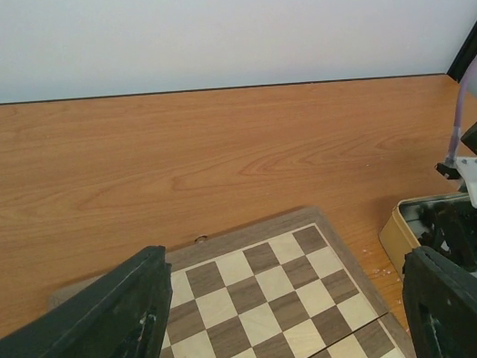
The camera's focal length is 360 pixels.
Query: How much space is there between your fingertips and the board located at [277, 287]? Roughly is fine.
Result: 28 centimeters
